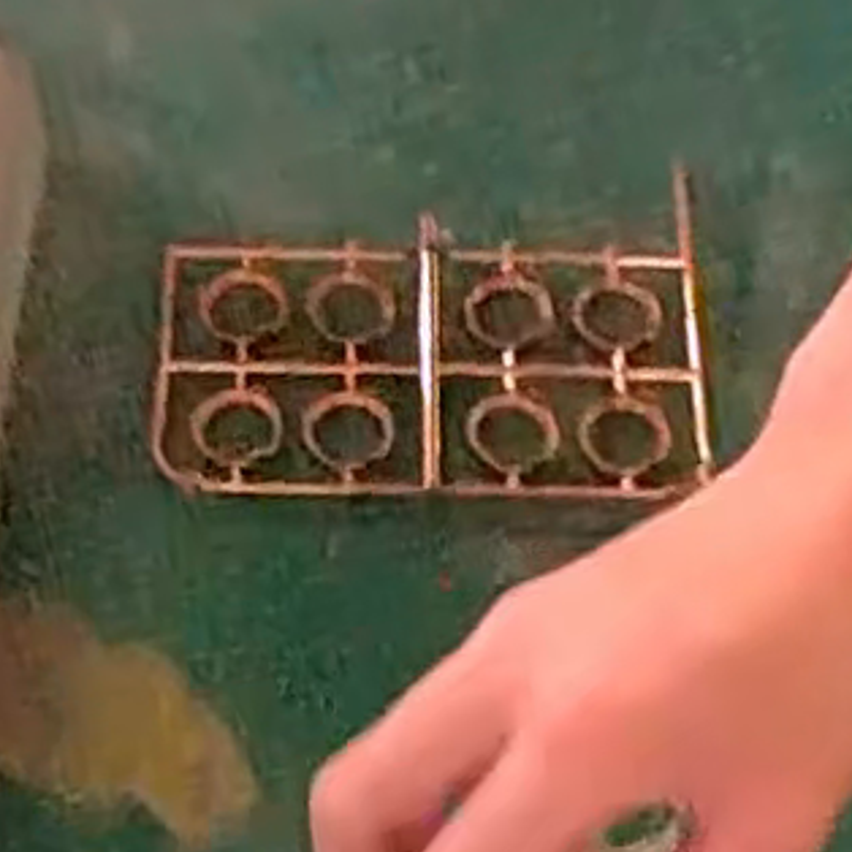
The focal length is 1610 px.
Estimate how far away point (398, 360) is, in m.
0.50
